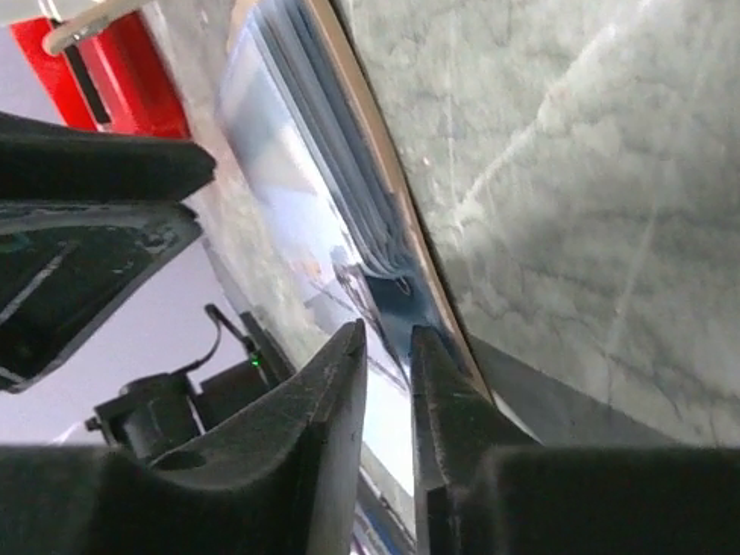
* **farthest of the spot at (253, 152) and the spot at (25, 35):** spot at (25, 35)
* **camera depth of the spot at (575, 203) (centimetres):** 8.4
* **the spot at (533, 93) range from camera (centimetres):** 8.2
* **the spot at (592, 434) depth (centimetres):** 10.8
